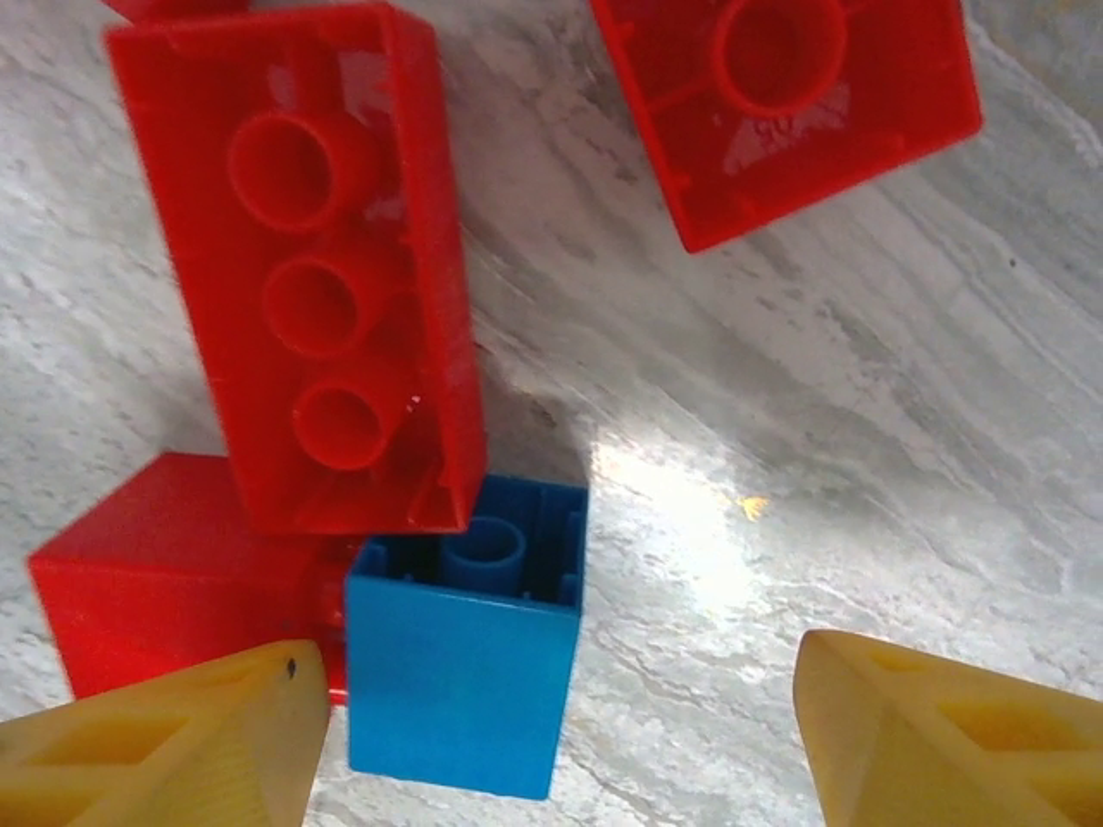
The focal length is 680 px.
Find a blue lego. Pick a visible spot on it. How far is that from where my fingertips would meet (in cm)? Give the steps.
Where the fingertips would meet: at (561, 669), depth ≈ 9.3 cm
Blue lego: at (461, 669), depth ≈ 9.3 cm
Ahead = object depth − fingertip depth = 9.3 − 9.3 = 0.0 cm
Right of the fingertips ≈ -1.4 cm
Down from the fingertips ≈ 0.0 cm
Distance = √(ahead² + right² + down²) = √(0.0² + (-1.4)² + 0.0²) = 1.4 cm
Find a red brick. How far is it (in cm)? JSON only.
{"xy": [335, 257], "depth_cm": 8.0}
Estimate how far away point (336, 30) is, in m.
0.069
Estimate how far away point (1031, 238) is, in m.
0.093
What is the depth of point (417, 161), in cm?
7.5
